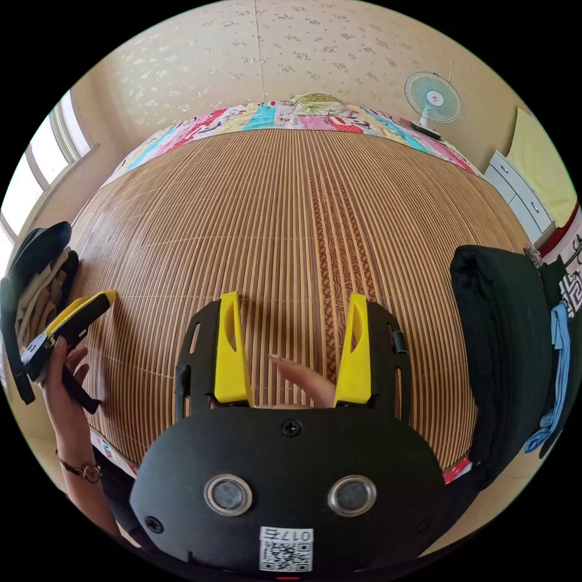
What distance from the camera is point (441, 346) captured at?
0.181m
